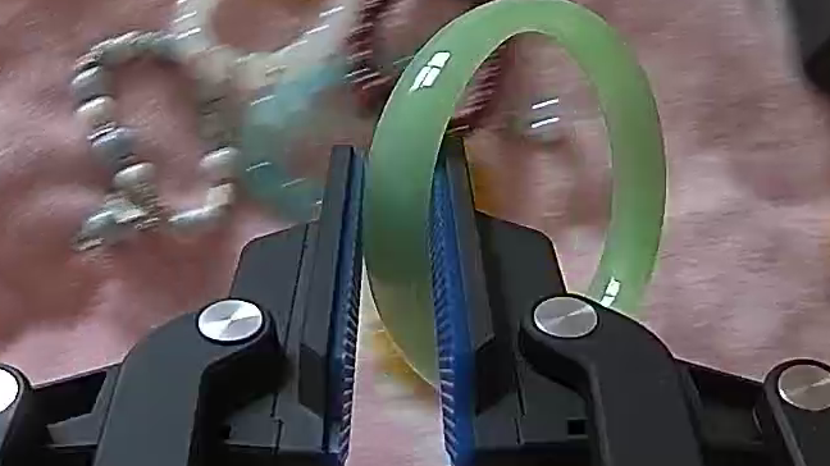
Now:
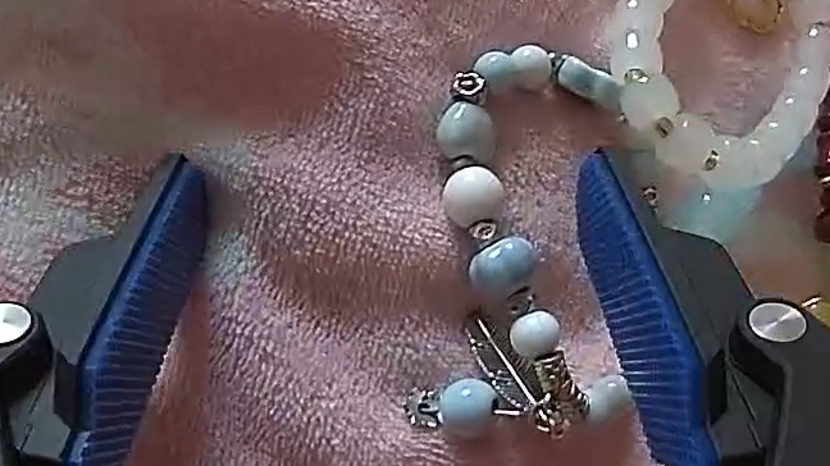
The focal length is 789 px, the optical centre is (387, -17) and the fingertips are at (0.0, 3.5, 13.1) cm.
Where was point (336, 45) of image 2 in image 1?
[14, 54]
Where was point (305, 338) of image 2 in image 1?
[14, 204]
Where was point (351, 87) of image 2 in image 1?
[24, 73]
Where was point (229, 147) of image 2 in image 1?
out of view
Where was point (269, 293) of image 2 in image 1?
out of view
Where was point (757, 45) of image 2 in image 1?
[304, 6]
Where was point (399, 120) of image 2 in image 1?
[52, 84]
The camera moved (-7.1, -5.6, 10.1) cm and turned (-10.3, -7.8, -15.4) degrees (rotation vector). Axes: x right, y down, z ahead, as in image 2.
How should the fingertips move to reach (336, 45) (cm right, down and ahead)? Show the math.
Match in image 1: (14, 54)
Lens distortion: significant, but it mostly cancels in the depth
Without the rotation = (14, 54) rotated by (10.3, 7.8, 15.4) degrees = (148, -170)
Shift in y = -170 - 45 = -215 px
Pixels from centre = -170 - (-17) = -153 px
Depth = (focal length * move down - pixels from centre * move ahead) / shift = (789 * (-5.6) - (-153) * 10.1) / (-215) = (-4418.4 - (-1545.3)) / (-215) = -2873.1 / (-215) = 13.4 cm
Right of the camera = (x - centre x) * depth / focal length = (336 - 387) * 13.4 / 789 = -0.9 cm
Down from the camera = (y - centre y) * depth / focal length = (45 - (-17)) * 13.4 / 789 = 1.1 cm
From the fingertips = (right, down, depth) - fingertips = (-0.9, 1.1, 13.4) - (0.0, 3.5, 13.1) = (-0.9, -2.4, 0.3) cm
Would closing now pinch that exact spot? no
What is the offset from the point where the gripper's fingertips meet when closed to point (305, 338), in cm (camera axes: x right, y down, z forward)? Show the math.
Match in image 1: (14, 204)
Lens distortion: significant, but it mostly cancels in the depth
Without the rotation = (14, 204) rotated by (10.3, 7.8, 15.4) degrees = (121, -33)
Shift in y = -33 - 338 = -371 px
Pixels from centre = -33 - (-17) = -16 px
Depth = (focal length * move down - pixels from centre * move ahead) / shift = (789 * (-5.6) - (-16) * 10.1) / (-371) = (-4418.4 - (-161.6)) / (-371) = -4256.8 / (-371) = 11.5 cm
Right of the camera ≈ -1.3 cm
Down from the camera ≈ 5.6 cm
From the fingertips = (right, down, depth) - fingertips = (-1.3, 5.6, 11.5) - (0.0, 3.5, 13.1) = (-1.3, 2.1, -1.6) cm
Would closing now pinch that exact spot? maybe
